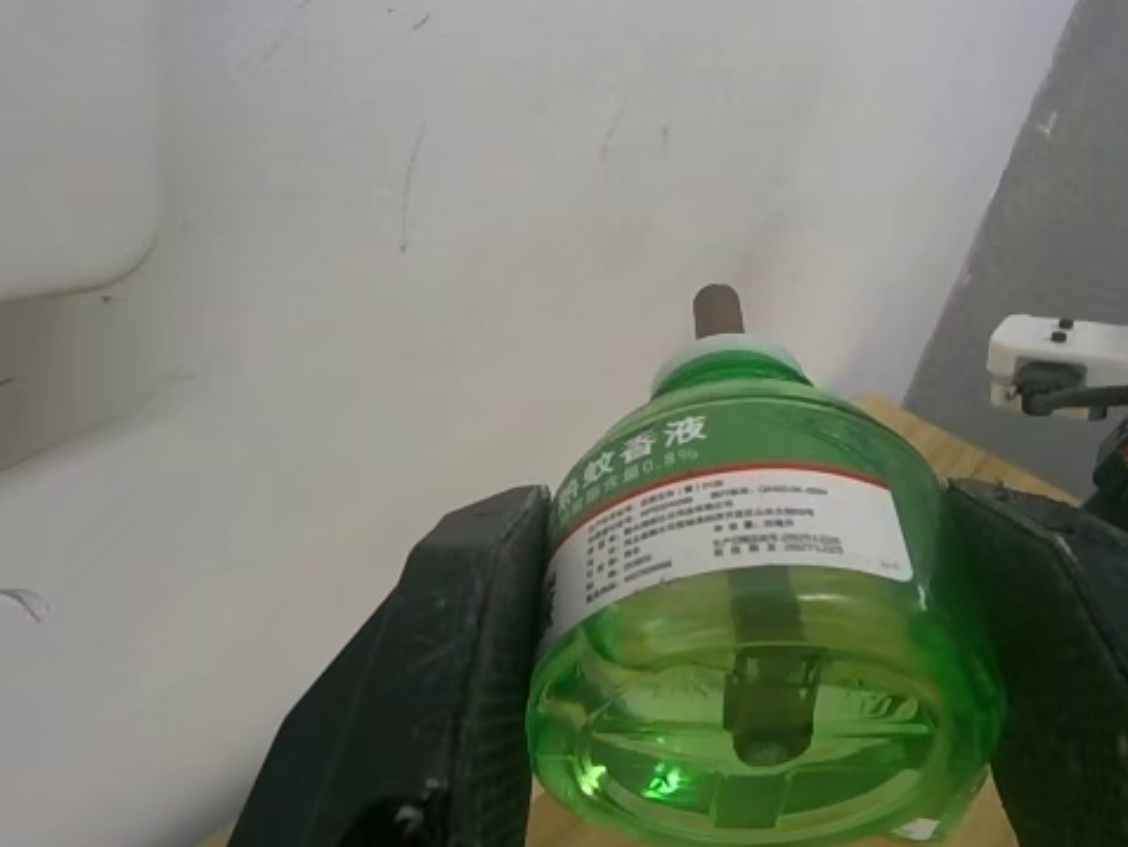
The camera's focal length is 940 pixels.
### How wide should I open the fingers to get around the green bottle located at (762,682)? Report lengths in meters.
0.047 m

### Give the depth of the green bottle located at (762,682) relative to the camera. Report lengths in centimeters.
7.6 cm

